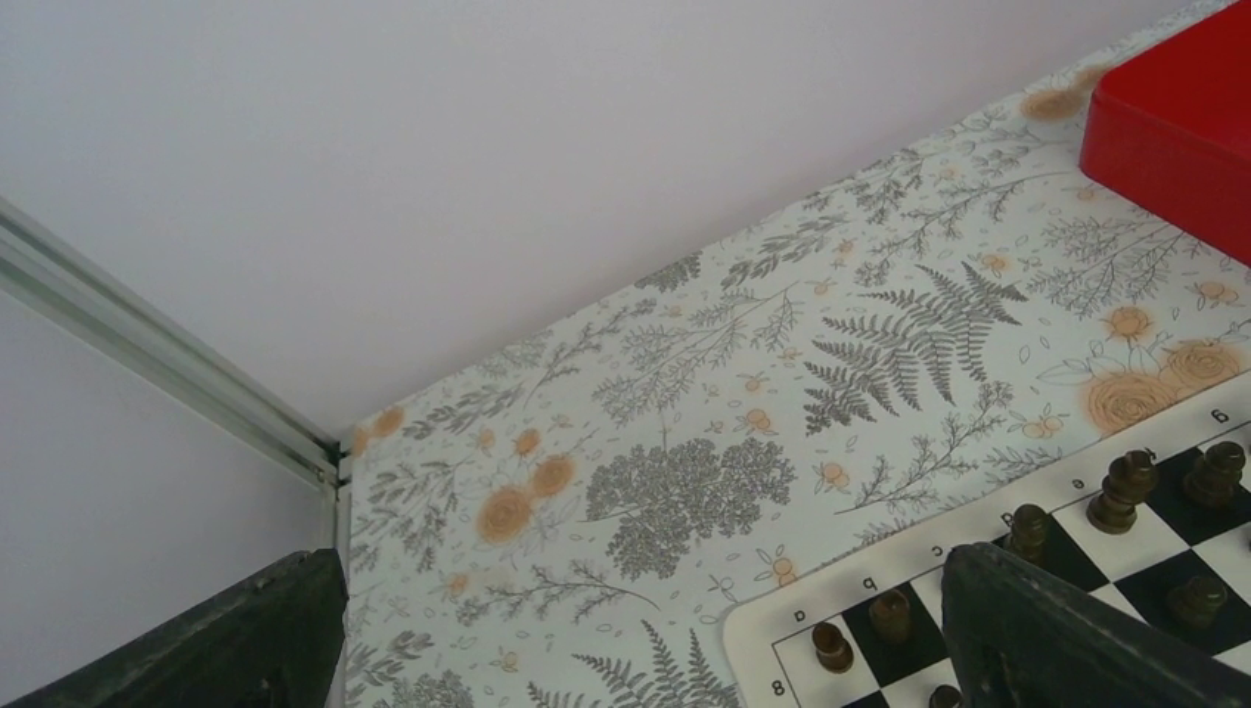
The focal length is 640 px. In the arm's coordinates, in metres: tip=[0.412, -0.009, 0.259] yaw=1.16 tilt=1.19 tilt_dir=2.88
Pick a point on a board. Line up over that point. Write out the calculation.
Board: at (1183, 542)
Going straight down, the gripper lands: below the image
Error right in the image ≈ 0.165 m
Error up in the image ≈ 0.088 m
Image right, in the arm's axes = (cos(yaw), sin(yaw)) = (cos(1.16), sin(1.16)) = (0.399, 0.917)
Image up, in the arm's axes = (-sin(yaw), cos(yaw)) = (-0.917, 0.399)
Move = error right * image right + error up * image up = 0.165 * (0.399, 0.917) + 0.088 * (-0.917, 0.399) = (-0.015, 0.186) m
Target = tip + move = (0.412, -0.009) + (-0.015, 0.186) = (0.397, 0.177) m
Length of the move = sqrt((-0.015)^2 + 0.186^2) = 0.187 m
Lined up already (within 0.02 m)? 0.187 >= 0.02, so no
